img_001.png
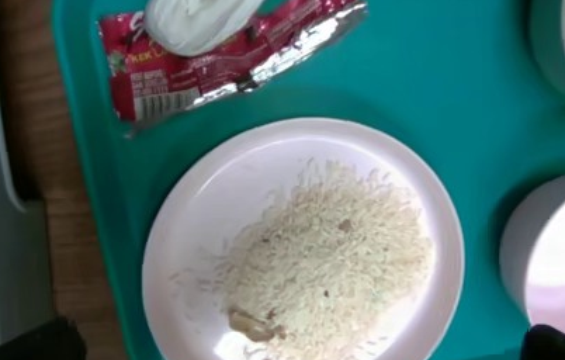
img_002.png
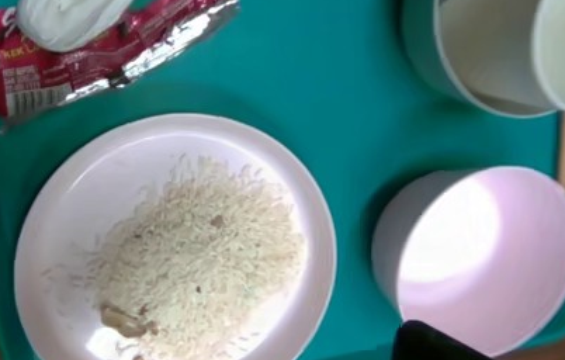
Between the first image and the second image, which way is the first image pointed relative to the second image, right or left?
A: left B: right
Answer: A
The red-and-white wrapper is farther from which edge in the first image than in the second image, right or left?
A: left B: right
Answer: A
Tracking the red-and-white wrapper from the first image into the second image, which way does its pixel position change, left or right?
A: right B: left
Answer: B
